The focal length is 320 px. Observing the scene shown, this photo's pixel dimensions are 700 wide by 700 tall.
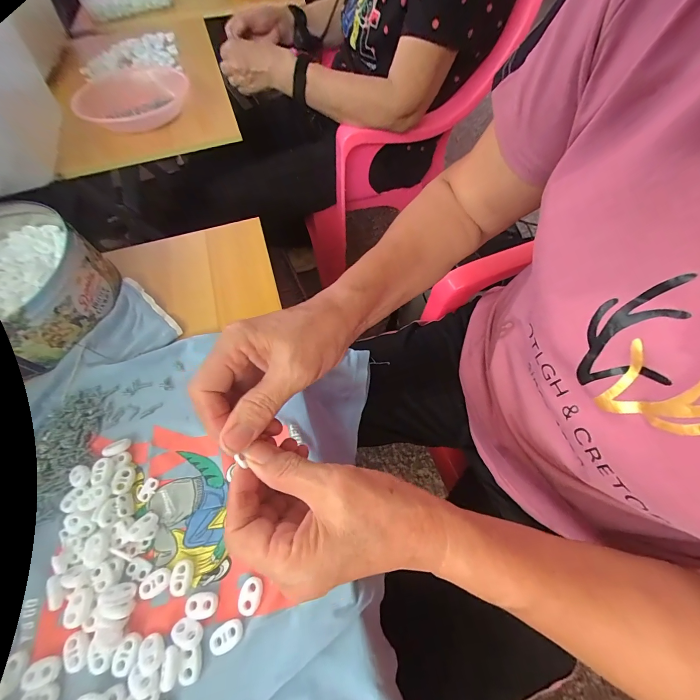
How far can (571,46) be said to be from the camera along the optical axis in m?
0.188

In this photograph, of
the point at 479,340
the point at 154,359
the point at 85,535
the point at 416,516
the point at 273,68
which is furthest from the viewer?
the point at 273,68

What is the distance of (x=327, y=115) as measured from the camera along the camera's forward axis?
2.014ft

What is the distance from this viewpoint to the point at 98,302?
1.141 ft

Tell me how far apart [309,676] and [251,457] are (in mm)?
154

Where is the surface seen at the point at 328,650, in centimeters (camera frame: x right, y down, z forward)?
(-1.5, 20.4, 21.6)

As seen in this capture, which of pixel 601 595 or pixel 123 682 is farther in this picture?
pixel 123 682

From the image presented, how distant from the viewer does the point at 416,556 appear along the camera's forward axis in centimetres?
17.6

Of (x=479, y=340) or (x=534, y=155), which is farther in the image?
(x=479, y=340)

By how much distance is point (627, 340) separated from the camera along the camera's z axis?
18.3 cm

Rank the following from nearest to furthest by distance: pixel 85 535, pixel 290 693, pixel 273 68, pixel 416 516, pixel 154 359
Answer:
pixel 416 516 → pixel 290 693 → pixel 85 535 → pixel 154 359 → pixel 273 68

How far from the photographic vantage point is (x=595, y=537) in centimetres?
27.4

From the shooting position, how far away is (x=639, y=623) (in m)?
0.174

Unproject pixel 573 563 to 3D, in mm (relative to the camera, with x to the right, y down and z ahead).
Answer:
(138, 132, 197)

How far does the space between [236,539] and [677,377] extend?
0.245m

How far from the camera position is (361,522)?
0.553 feet

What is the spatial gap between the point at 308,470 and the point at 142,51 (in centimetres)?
101.4

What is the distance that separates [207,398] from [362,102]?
640 millimetres

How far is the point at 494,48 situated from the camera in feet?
1.892

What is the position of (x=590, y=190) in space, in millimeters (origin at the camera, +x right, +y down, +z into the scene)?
(136, -91, 180)

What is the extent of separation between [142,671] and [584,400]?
34.1 cm

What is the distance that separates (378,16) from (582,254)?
65.6 centimetres

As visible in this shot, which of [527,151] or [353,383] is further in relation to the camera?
[353,383]
